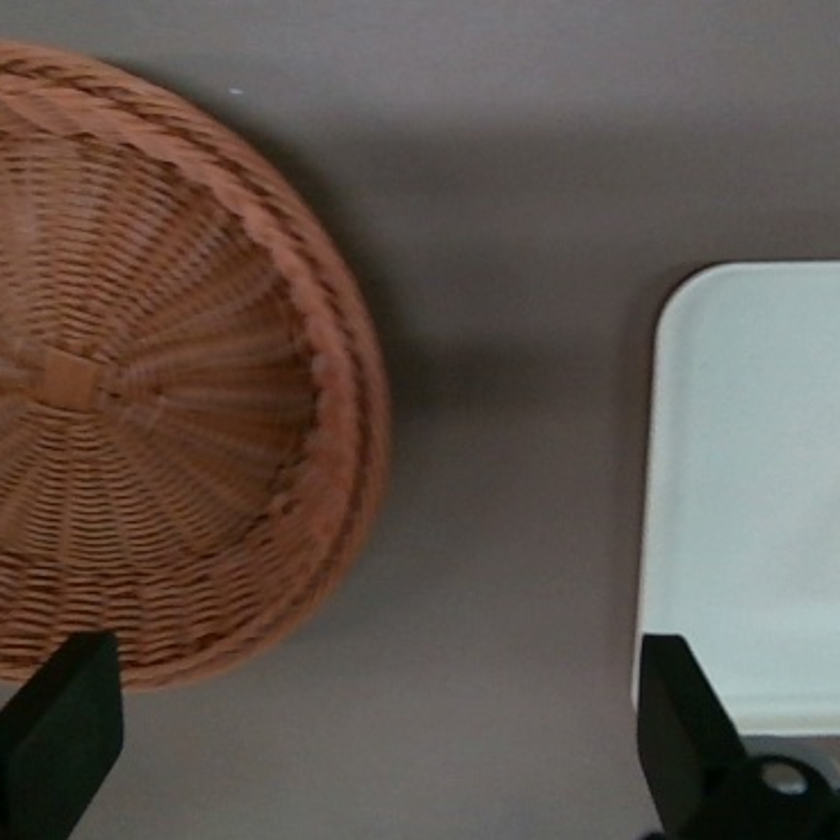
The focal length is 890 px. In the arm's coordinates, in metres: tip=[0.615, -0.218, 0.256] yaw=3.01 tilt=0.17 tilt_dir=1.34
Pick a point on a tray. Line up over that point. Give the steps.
Tray: pixel (788, 488)
Where the gripper would land: (431, 294)
Offset right in the picture ≈ 0.176 m
Offset up in the picture ≈ -0.100 m
Picture right, in the arm's axes = (cos(yaw), sin(yaw)) = (cos(3.01), sin(3.01)) = (-0.991, 0.131)
Picture up, in the arm's axes = (-sin(yaw), cos(yaw)) = (-0.131, -0.991)
Move = offset right · picture right + offset up · picture up = 0.176 · (-0.991, 0.131) + (-0.100) · (-0.131, -0.991) = (-0.161, 0.122) m
Target = tip + move = (0.615, -0.218) + (-0.161, 0.122) = (0.454, -0.096) m
Length of the move = √((-0.161)² + 0.122²) = 0.202 m
Lined up before the move (within 0.02 m)? 0.202 ≥ 0.02, so no
